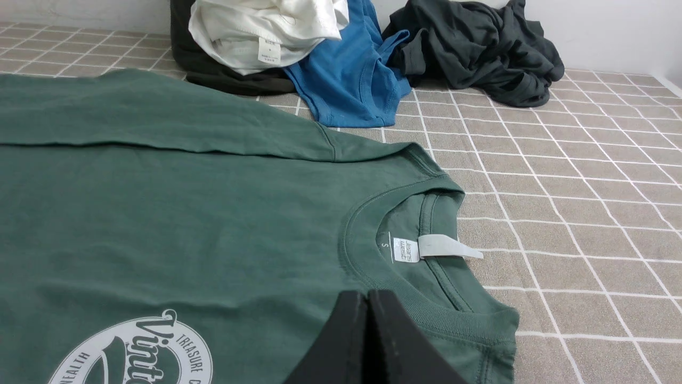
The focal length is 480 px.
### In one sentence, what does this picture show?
A green shirt is laid out flat in front of a robot gripper, with a few crumpled cloths piled behind it.

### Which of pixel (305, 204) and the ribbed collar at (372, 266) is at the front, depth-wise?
The ribbed collar at (372, 266)

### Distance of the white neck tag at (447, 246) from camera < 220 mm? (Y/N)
N

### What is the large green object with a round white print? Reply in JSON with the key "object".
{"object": "shirt"}

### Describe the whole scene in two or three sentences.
A dark green shirt with a round white print on its front lies spread out on a beige surface marked with a grid of white lines. Behind it, against a pale wall, are crumpled pieces of fabric in white, blue and black. The dark tips of a gripper reach in from the bottom edge.

